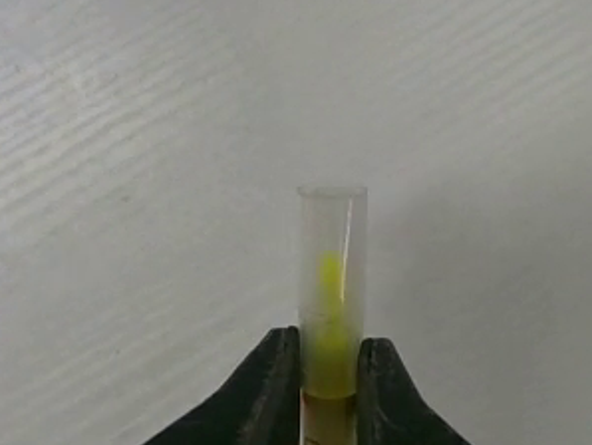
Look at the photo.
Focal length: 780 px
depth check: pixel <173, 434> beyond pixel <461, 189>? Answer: no
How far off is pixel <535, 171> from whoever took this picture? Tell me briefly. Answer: 209 mm or so.
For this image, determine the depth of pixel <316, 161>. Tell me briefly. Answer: 207 mm from the camera.
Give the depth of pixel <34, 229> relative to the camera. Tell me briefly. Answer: About 205 mm from the camera.
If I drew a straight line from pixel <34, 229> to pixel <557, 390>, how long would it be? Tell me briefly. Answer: Close to 148 mm.
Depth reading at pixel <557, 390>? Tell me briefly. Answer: 212 mm from the camera.
